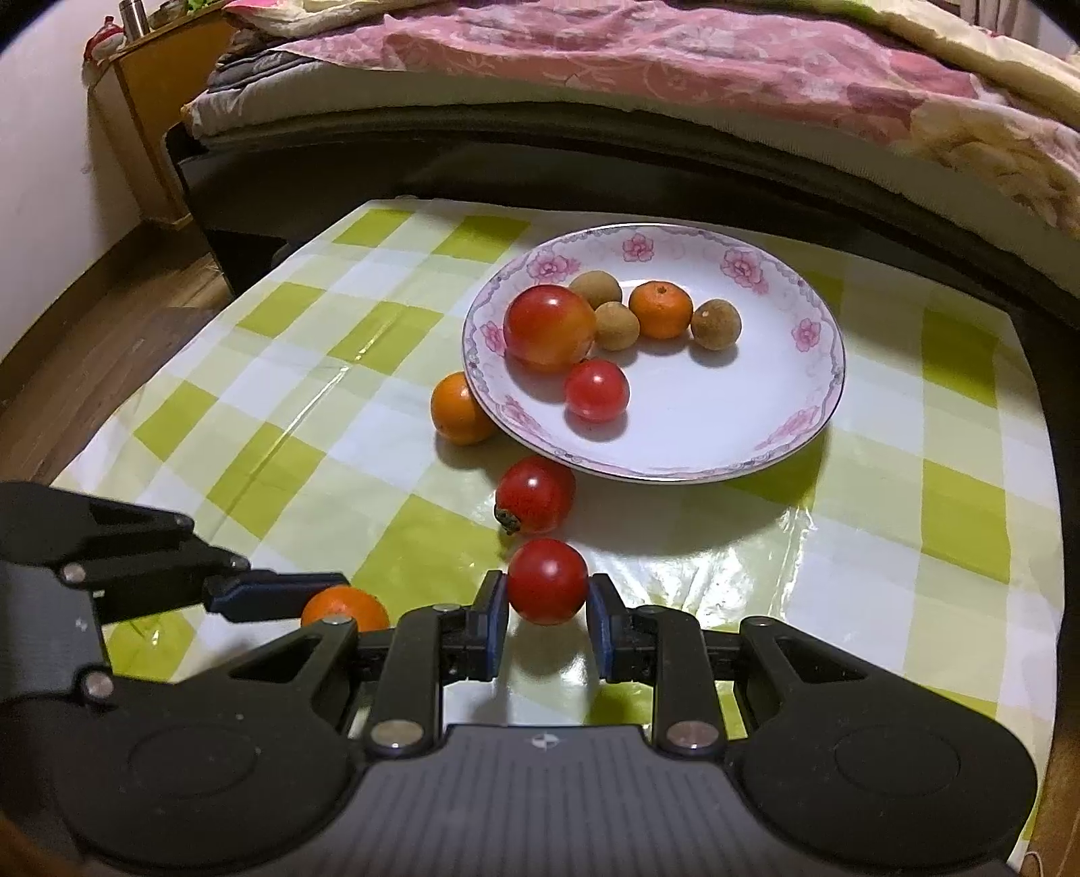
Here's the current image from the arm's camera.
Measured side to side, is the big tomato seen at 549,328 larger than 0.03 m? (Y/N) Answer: Y
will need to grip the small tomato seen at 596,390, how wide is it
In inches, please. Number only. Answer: 1.1
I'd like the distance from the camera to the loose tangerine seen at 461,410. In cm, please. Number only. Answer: 21.8
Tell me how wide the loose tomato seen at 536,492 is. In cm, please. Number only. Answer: 2.9
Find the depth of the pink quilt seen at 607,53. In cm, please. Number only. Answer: 21.8
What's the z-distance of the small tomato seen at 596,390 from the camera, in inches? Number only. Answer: 8.3
